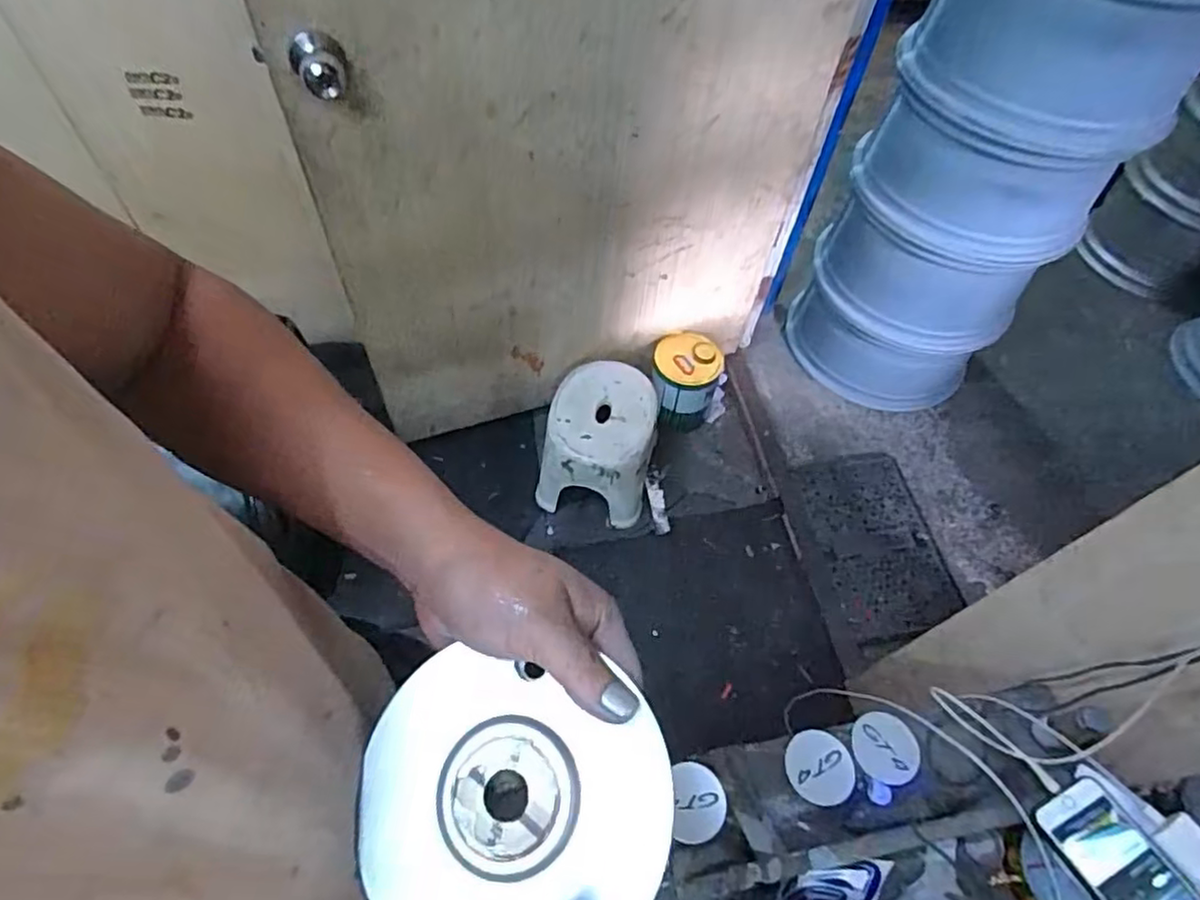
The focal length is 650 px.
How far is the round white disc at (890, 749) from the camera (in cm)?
74.7
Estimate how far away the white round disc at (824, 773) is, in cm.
72.8
